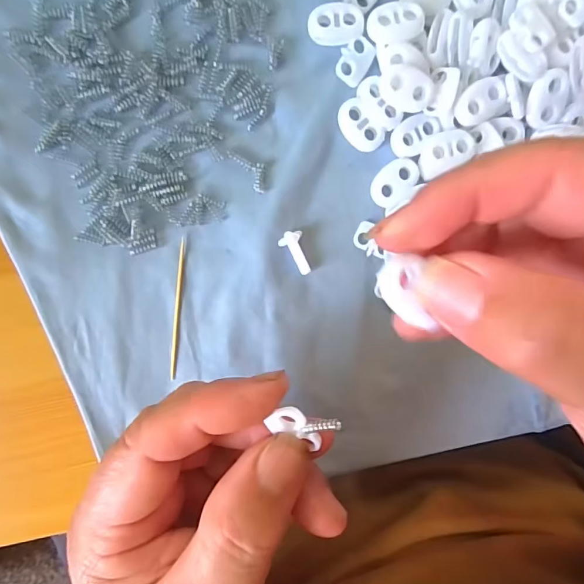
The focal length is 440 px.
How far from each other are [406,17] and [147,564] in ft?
0.696

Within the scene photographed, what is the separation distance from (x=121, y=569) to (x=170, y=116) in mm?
163

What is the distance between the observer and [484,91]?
0.610 feet

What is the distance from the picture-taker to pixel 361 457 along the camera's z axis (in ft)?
0.667

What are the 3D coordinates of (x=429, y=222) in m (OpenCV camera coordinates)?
(0.033, -0.016, 0.107)

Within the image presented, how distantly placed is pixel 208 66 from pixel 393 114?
0.078 metres

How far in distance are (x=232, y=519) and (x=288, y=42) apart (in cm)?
17.9

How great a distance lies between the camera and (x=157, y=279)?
7.41 inches

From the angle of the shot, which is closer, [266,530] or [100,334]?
[266,530]

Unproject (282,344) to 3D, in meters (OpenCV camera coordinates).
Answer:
(-0.005, 0.024, 0.195)

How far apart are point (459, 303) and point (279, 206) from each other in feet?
0.340

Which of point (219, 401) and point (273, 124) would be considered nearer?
point (219, 401)

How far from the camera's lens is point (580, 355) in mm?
90

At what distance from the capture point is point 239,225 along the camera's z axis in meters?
0.190

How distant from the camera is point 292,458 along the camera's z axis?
12.2cm

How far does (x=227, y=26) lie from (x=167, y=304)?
114 mm

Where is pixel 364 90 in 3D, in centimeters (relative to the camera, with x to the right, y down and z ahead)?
(2.9, -8.1, 18.6)

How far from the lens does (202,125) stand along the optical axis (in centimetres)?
18.6

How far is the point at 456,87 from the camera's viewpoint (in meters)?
0.184

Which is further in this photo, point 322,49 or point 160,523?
point 322,49

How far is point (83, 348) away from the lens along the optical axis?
18.5cm
